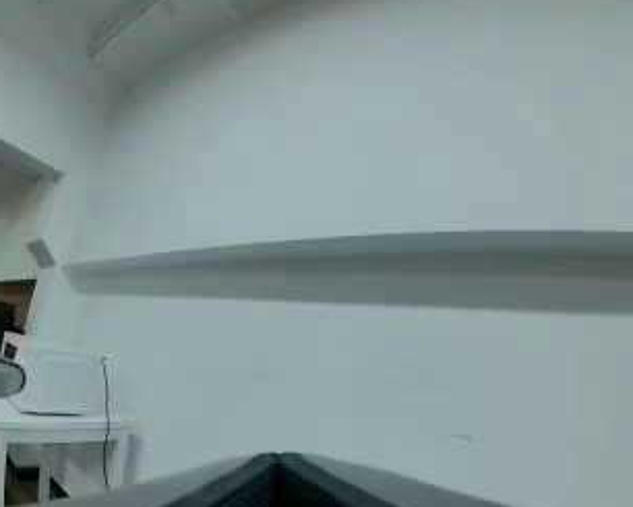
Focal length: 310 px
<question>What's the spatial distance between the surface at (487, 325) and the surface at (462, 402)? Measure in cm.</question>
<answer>Best guess: 20.4 cm.</answer>
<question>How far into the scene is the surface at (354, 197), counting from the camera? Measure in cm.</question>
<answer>About 88.3 cm from the camera.</answer>
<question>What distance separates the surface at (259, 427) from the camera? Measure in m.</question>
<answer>0.890 m or so.</answer>
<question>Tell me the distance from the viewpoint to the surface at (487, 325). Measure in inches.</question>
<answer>29.5 in from the camera.</answer>
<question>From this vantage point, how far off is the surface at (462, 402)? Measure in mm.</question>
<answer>The depth is 700 mm.</answer>
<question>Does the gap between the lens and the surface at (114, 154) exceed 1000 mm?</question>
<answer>yes</answer>
